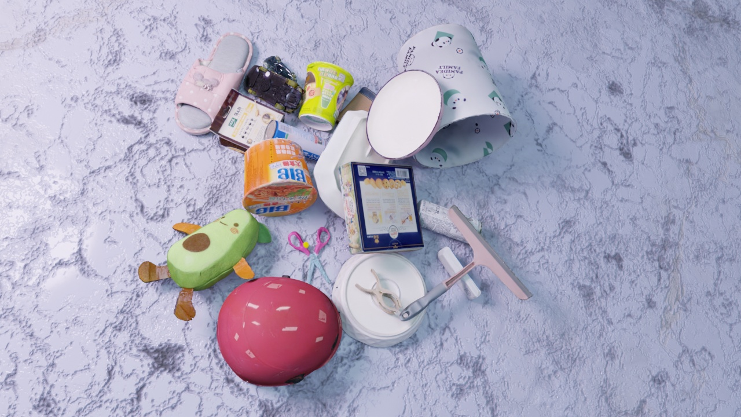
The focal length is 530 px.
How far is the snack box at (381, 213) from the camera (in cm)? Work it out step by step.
Endpoints: (381, 163), (381, 252)
Physical size ≈ 18.1 cm
Apparent size = 252 - 163 = 89 px
Depth = focal length * physical size / apparent size = 530 * 18.1 / 89 = 107.8 cm
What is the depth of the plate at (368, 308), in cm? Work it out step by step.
Endpoints: (332, 290), (427, 290)
Physical size ≈ 19.6 cm
Apparent size = 427 - 332 = 95 px
Depth = focal length * physical size / apparent size = 530 * 19.6 / 95 = 109.3 cm
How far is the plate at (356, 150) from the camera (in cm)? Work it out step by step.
Endpoints: (363, 110), (342, 218)
Physical size ≈ 23.3 cm
Apparent size = sqrt((363 - 342)^2 + (218 - 110)^2) = 110 px
Depth = focal length * physical size / apparent size = 530 * 23.3 / 110 = 112.3 cm
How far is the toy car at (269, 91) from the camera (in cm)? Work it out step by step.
Endpoints: (245, 75), (300, 101)
Physical size ≈ 13.4 cm
Apparent size = sqrt((300 - 245)^2 + (101 - 75)^2) = 61 px
Depth = focal length * physical size / apparent size = 530 * 13.4 / 61 = 116.4 cm
